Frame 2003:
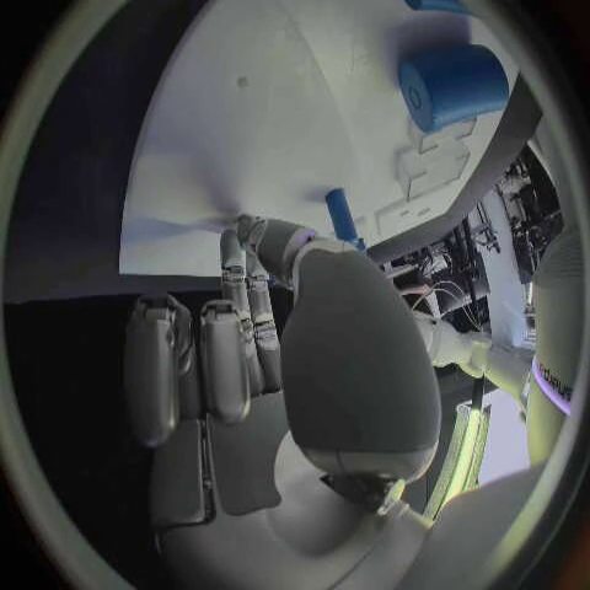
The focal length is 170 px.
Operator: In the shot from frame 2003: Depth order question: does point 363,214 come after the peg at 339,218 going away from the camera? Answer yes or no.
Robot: Yes.
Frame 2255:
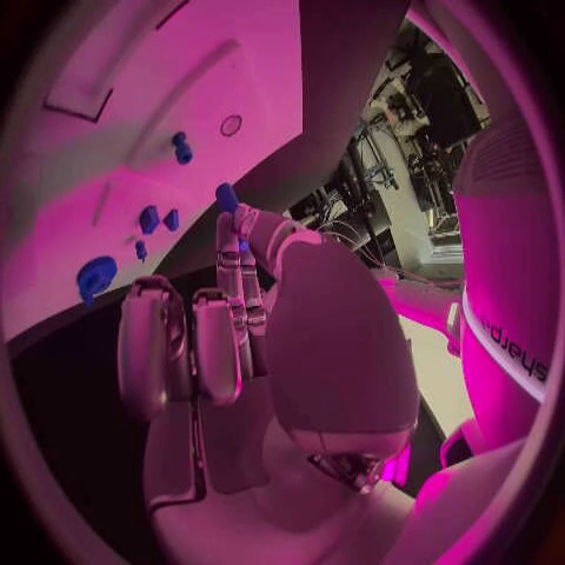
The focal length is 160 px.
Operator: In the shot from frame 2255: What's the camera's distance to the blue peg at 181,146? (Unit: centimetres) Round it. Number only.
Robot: 9
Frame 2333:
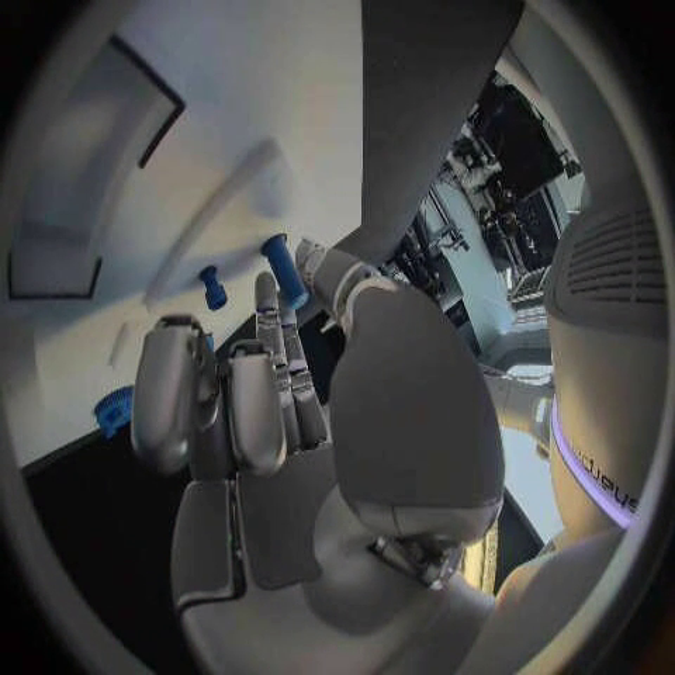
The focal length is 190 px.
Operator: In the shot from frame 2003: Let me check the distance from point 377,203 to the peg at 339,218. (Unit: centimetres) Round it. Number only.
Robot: 10
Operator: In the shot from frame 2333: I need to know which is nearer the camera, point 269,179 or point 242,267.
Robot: point 269,179
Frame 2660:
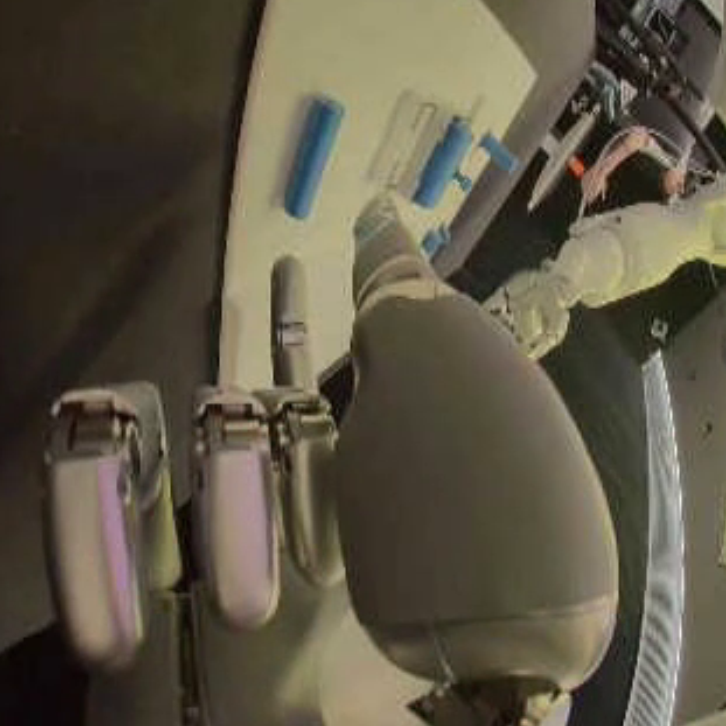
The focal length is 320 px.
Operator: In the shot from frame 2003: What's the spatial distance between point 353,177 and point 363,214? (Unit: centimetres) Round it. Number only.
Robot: 8
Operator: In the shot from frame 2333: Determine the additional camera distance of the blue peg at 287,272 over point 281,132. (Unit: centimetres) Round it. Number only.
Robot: 6
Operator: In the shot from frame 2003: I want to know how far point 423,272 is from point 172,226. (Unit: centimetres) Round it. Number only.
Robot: 168
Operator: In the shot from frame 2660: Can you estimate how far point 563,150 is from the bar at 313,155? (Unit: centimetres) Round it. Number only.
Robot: 183
